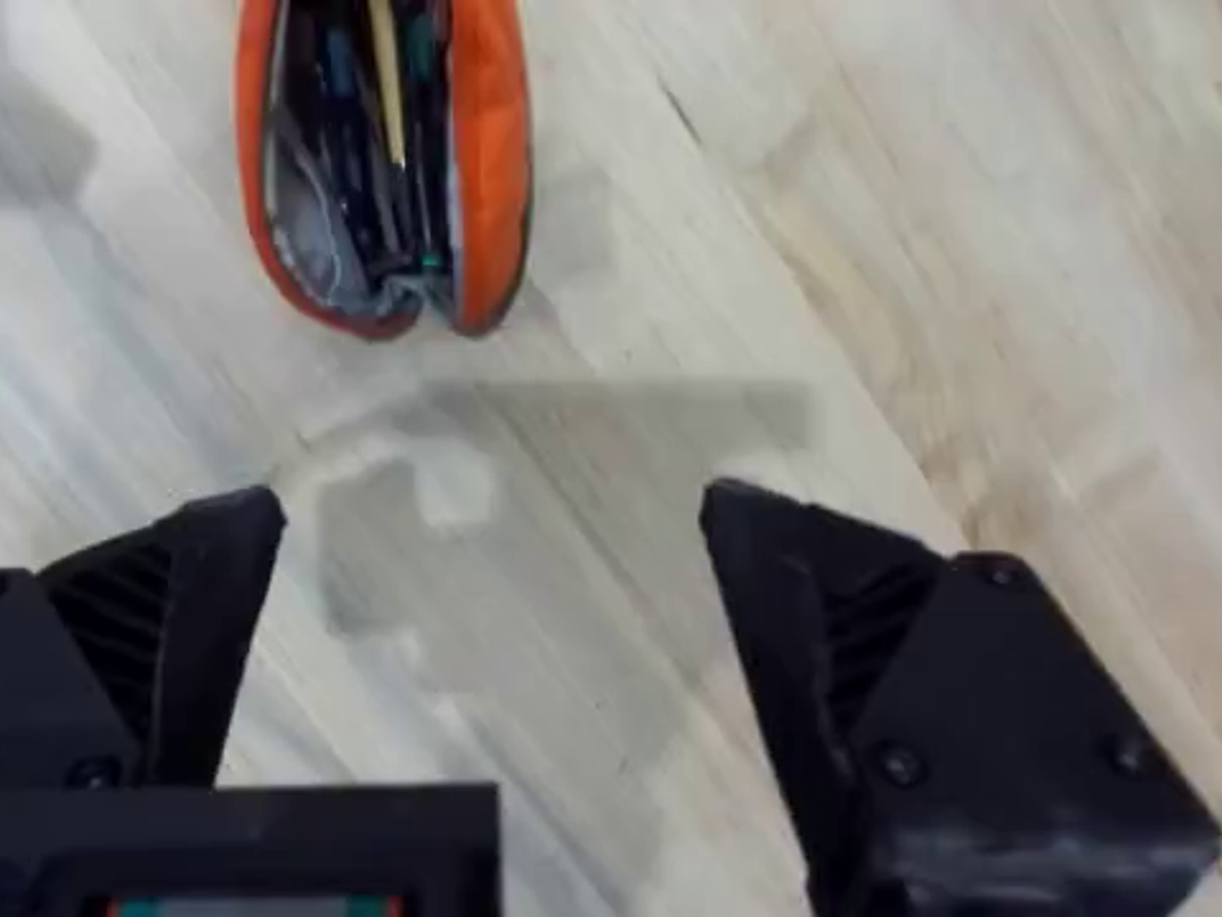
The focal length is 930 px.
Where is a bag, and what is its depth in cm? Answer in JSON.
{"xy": [380, 80], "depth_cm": 34.4}
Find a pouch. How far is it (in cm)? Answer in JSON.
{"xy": [306, 240], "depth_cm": 33.6}
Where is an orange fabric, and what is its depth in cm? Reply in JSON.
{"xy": [487, 39], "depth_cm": 28.4}
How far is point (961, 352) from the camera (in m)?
0.400
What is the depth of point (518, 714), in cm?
41.2
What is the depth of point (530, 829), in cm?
41.7
